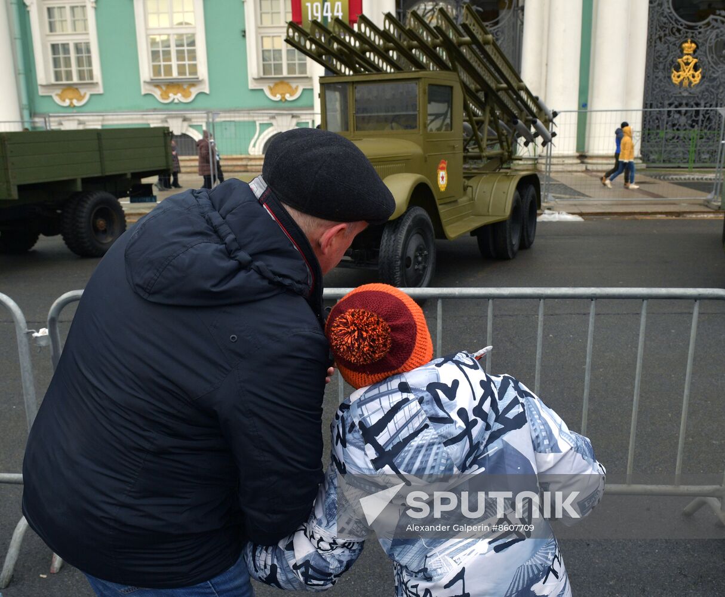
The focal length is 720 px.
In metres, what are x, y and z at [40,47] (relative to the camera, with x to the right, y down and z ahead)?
(-9.75, -7.60, 21.72)

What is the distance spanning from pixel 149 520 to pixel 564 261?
8.21 meters

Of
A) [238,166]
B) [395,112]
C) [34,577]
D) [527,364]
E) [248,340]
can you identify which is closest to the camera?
[248,340]

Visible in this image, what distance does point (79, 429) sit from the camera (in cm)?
139

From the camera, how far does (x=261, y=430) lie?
1.30m

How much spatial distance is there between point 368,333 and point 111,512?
0.60 m

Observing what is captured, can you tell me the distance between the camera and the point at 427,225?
704cm

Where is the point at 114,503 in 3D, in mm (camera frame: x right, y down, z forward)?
(-471, 390, 1364)

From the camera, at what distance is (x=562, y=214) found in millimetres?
13367

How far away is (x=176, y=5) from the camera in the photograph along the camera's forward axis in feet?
69.5

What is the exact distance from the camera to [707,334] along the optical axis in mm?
5680

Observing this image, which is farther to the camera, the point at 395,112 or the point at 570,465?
the point at 395,112

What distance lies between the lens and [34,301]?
23.7 ft

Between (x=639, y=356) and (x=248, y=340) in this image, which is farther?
(x=639, y=356)

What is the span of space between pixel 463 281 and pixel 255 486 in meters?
6.74

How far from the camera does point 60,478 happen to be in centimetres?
140

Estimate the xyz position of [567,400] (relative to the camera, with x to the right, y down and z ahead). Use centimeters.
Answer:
(126, 63, 443)

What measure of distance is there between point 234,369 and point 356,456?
33 centimetres

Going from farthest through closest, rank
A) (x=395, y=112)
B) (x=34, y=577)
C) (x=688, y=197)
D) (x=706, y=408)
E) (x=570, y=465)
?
(x=688, y=197) → (x=395, y=112) → (x=706, y=408) → (x=34, y=577) → (x=570, y=465)

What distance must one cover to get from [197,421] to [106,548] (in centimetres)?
33

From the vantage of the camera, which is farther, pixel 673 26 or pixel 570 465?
pixel 673 26

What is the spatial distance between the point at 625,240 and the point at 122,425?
10260 millimetres

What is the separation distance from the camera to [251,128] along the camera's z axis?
20.9 metres
